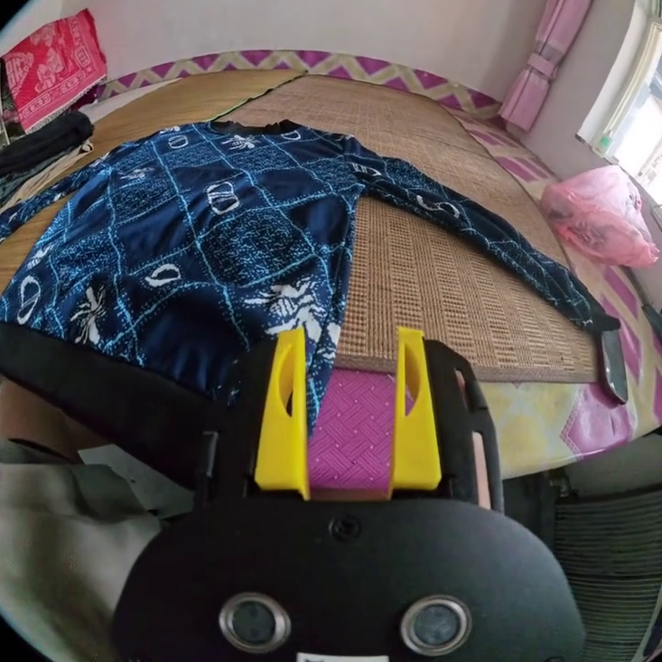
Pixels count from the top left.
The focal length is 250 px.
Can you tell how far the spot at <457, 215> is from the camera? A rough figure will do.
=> That's 67 cm.
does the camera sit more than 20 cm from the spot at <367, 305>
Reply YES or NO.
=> YES
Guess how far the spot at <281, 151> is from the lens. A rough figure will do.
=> About 78 cm from the camera.
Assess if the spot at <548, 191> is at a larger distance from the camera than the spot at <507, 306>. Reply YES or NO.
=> YES
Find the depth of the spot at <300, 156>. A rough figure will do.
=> Close to 76 cm.
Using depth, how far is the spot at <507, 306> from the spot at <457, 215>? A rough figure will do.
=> Roughly 33 cm in a straight line.
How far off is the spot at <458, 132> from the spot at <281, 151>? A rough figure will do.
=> Somewhere around 153 cm.
